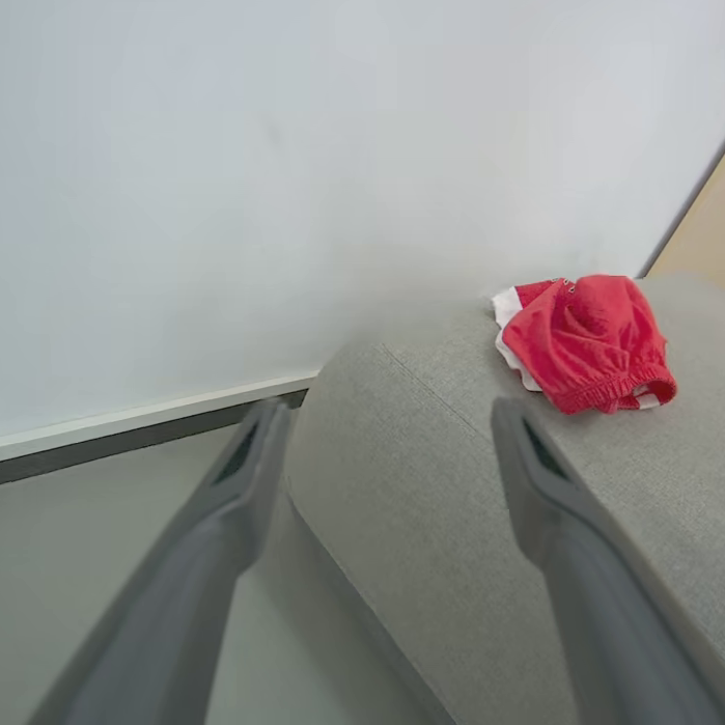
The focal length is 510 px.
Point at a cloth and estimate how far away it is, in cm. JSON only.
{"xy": [581, 342], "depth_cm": 41.5}
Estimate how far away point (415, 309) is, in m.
0.930
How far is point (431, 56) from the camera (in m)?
0.613
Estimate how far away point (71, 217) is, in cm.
46.7
